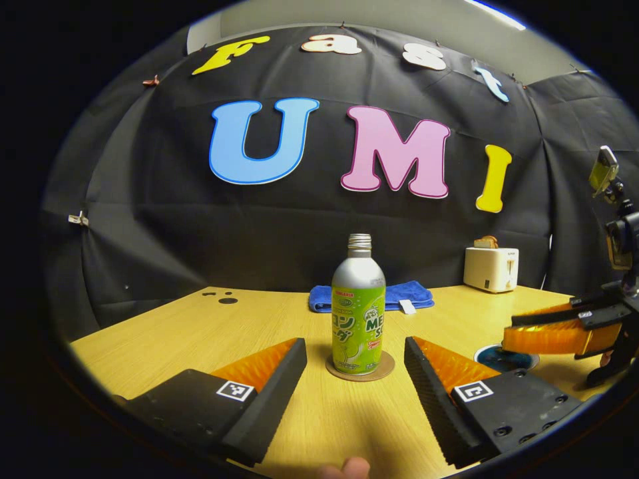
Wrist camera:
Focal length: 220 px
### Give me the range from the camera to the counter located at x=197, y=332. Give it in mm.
298

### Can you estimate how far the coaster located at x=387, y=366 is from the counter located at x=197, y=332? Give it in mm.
312

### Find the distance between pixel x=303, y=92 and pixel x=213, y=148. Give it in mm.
329

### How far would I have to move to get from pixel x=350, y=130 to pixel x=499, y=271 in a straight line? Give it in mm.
719

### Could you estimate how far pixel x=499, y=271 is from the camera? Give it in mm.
535

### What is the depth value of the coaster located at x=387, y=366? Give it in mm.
221

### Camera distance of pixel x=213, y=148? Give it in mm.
520

